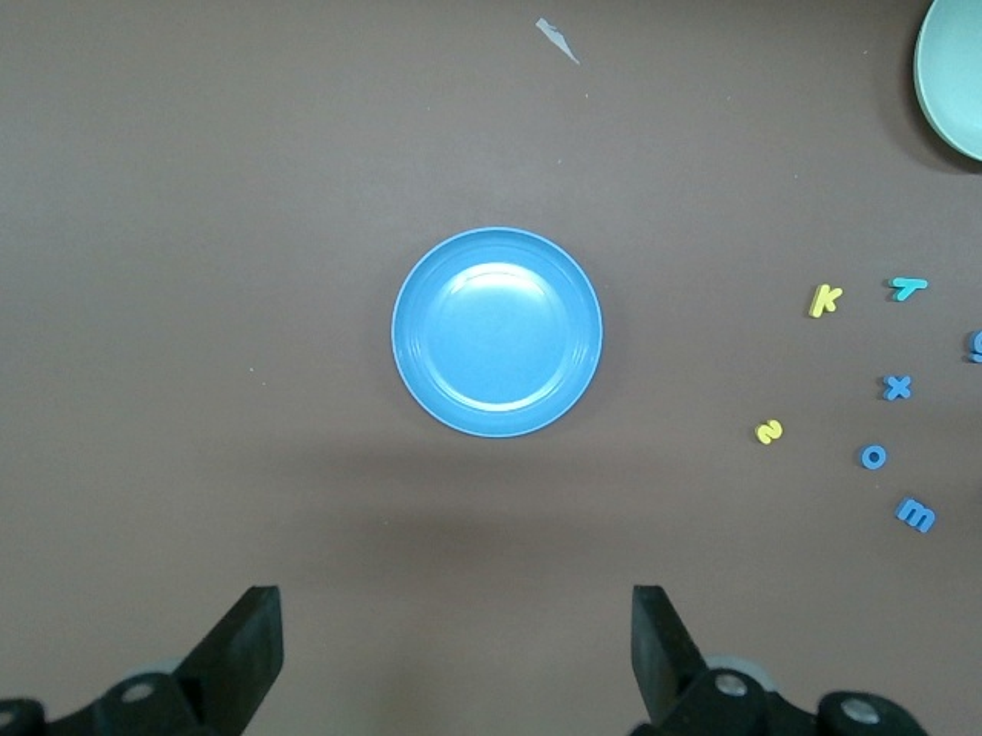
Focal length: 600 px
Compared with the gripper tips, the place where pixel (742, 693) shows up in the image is lower.
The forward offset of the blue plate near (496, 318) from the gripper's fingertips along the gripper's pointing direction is 41.8 centimetres.
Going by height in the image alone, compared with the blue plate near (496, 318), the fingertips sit lower.
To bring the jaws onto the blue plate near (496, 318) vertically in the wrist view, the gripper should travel 8.0 centimetres up.
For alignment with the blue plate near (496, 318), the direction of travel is right.
